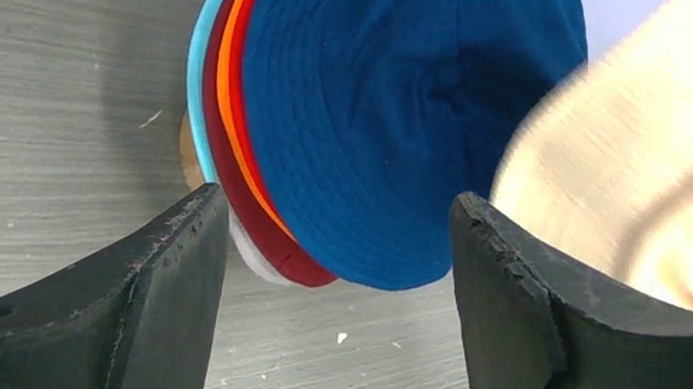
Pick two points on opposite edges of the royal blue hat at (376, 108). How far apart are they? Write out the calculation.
True span ~ 15.4 cm
Edges: (246, 114), (537, 101)
Span in the image = sqrt((537 - 246)**2 + (114 - 101)**2) = 291 px
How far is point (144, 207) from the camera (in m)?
0.449
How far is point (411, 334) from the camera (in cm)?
57.6
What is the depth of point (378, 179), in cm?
32.9
